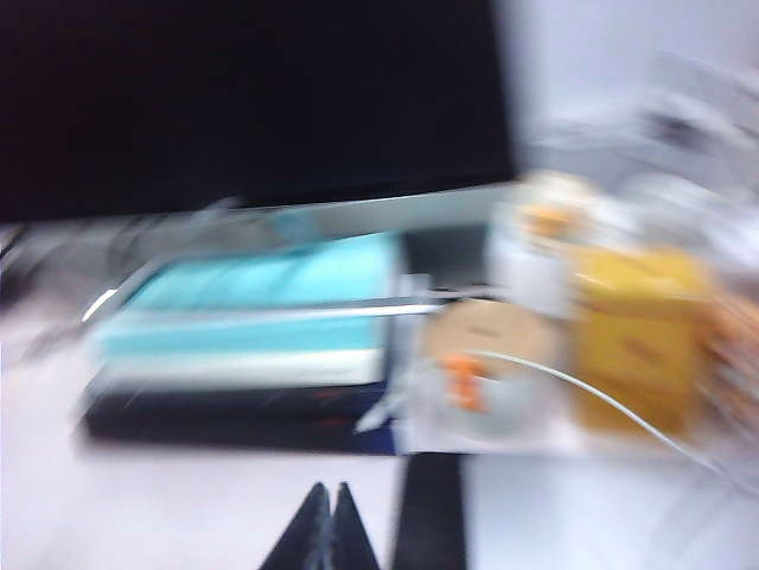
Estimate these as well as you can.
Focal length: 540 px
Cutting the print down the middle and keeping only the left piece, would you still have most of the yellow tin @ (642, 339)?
No.
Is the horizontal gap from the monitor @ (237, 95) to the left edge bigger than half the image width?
No.
